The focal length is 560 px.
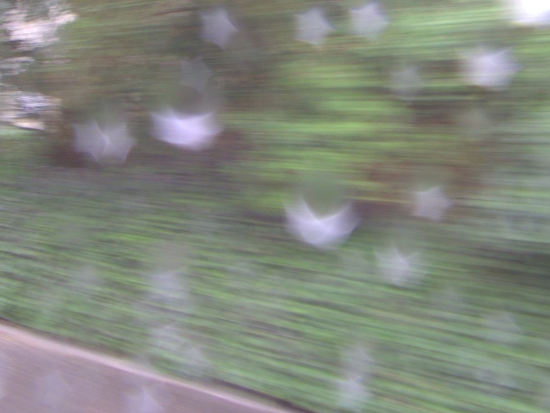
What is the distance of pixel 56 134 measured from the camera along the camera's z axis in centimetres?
663

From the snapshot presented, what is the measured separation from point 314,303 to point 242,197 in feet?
7.83

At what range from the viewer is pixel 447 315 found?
12.3ft

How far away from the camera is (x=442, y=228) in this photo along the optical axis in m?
4.15

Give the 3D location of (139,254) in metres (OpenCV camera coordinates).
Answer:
(-1.25, 0.43, 5.08)

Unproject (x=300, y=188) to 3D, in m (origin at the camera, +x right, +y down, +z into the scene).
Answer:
(0.20, -0.13, 4.31)

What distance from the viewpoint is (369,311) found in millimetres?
3977

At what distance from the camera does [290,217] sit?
421 centimetres

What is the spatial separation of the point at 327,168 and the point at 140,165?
4.06 metres

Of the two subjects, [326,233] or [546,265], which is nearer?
[546,265]

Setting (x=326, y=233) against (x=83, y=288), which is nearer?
(x=326, y=233)

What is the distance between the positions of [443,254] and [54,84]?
2980 mm

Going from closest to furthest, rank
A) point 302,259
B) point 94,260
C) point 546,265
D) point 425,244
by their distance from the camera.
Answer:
1. point 546,265
2. point 425,244
3. point 302,259
4. point 94,260

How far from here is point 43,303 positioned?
5686mm

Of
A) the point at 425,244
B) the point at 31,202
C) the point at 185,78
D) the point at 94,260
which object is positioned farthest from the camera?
the point at 31,202

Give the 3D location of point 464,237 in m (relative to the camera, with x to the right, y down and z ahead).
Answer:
(1.32, 0.21, 3.91)

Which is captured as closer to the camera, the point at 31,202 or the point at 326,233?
the point at 326,233

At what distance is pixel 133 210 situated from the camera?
215 inches

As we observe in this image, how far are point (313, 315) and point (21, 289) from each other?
11.1 feet

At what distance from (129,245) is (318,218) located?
192 centimetres

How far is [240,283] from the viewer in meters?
4.55

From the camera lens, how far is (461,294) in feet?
12.3

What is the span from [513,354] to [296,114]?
7.44ft
